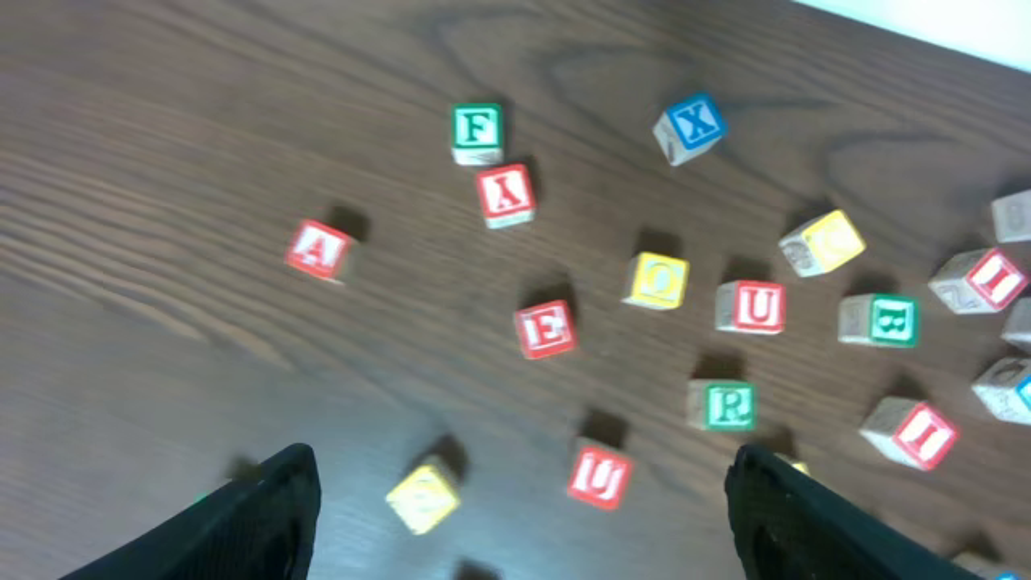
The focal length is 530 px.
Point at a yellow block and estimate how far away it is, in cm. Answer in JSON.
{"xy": [832, 239], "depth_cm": 32.1}
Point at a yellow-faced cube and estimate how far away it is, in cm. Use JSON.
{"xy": [656, 284], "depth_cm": 31.9}
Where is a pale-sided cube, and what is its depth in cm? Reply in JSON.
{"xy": [907, 429], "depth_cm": 31.1}
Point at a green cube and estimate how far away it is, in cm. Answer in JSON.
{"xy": [477, 121], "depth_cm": 32.7}
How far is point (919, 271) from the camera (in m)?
0.352
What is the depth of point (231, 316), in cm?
34.4
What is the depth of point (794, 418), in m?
0.342
